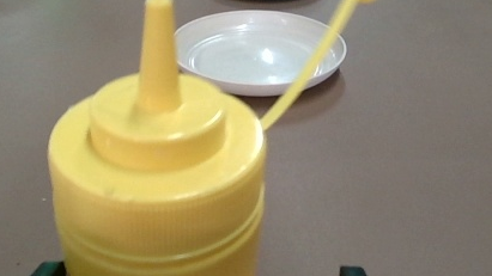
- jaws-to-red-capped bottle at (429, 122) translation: Not in view
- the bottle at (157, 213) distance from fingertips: 6.6 centimetres
